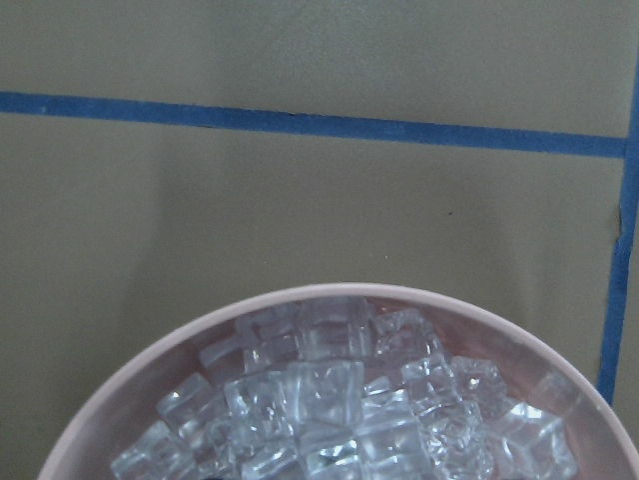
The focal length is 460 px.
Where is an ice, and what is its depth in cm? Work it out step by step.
Pixel: (529, 445)
Edge pixels: (494, 456), (564, 434)
Size in the image = √((564 - 494)² + (456 - 434)²) = 73 px
Physical size ≈ 2.9 cm
Distance from the camera = focal length × physical size / size in the image = 460 × 2.9 / 73 = 18.3 cm
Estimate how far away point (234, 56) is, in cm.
22.2
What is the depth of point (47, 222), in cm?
22.6
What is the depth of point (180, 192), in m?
0.227
